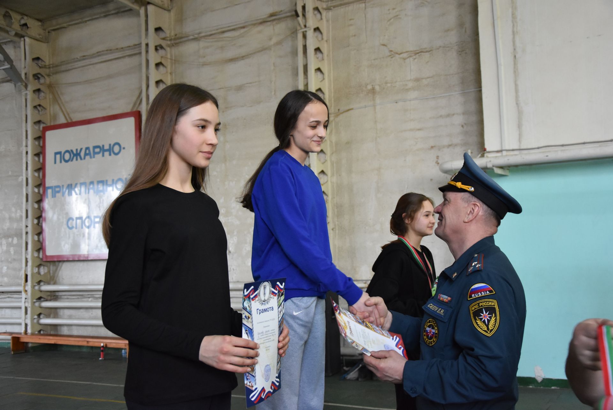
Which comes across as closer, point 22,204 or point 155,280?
point 155,280

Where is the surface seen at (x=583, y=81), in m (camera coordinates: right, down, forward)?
(2.33, -1.04, 4.57)

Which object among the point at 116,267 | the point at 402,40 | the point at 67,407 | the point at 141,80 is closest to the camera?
the point at 116,267

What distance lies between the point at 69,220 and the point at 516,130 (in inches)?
243

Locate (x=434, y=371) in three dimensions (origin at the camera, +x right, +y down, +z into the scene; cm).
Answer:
(41, 53, 174)

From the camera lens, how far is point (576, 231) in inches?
182

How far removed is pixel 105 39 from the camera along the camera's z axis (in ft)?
26.1

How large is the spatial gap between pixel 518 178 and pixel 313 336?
3.35m

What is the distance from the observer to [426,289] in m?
3.20

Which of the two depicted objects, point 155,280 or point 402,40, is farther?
point 402,40

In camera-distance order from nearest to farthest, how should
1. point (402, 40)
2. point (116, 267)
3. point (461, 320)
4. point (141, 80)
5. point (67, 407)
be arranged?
point (116, 267)
point (461, 320)
point (67, 407)
point (402, 40)
point (141, 80)

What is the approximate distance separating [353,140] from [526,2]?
2223mm

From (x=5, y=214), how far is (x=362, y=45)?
6189 millimetres

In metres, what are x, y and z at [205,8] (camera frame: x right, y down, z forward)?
(-1.33, -2.57, 7.12)

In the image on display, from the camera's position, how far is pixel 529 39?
4.76m

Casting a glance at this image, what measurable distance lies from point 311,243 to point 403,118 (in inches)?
159

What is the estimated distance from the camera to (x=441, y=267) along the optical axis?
5625mm

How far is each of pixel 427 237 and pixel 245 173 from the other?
2.42m

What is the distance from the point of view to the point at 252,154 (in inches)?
264

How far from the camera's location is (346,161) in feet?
20.3

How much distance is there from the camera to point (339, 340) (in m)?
5.86

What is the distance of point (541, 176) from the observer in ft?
15.7

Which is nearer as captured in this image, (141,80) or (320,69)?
(320,69)
